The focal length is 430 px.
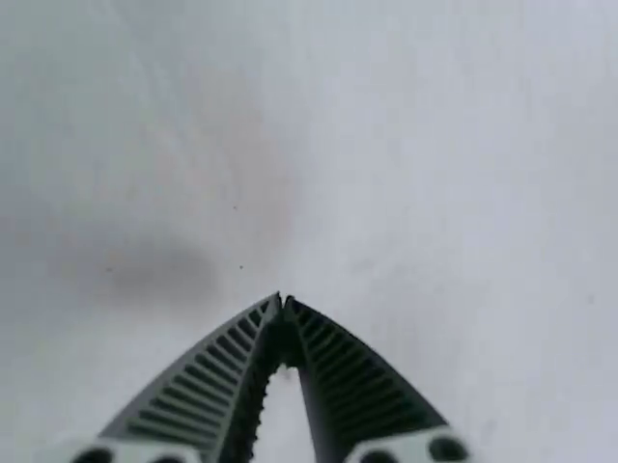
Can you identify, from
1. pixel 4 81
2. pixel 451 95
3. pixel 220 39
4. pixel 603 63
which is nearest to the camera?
pixel 4 81

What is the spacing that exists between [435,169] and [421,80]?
0.110ft

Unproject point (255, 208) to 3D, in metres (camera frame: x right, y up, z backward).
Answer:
(-0.017, 0.007, -0.137)

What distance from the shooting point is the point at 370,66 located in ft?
0.512

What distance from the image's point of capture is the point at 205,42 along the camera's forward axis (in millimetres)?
133

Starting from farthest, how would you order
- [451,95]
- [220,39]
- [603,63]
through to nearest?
[603,63], [451,95], [220,39]

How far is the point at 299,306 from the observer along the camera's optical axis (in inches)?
4.58

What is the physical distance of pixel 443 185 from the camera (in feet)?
0.547

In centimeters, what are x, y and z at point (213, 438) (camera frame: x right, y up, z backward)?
(-1.7, -3.8, -8.0)

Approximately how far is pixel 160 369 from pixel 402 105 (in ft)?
0.395

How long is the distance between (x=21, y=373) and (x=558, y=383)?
0.646ft

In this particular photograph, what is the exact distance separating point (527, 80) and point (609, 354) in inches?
5.11

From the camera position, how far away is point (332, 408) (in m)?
0.088

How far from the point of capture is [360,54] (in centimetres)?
15.5

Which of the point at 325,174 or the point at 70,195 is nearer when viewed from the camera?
the point at 70,195

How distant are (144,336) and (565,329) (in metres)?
0.171

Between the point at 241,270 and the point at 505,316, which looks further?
the point at 505,316

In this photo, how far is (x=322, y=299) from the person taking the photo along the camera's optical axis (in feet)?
0.475

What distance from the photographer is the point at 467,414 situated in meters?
0.167

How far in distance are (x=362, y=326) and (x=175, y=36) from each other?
110 mm

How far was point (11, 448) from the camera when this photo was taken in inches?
4.33

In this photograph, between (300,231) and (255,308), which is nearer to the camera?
(255,308)

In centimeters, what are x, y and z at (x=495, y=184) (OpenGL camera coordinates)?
(7.6, 1.9, -17.7)
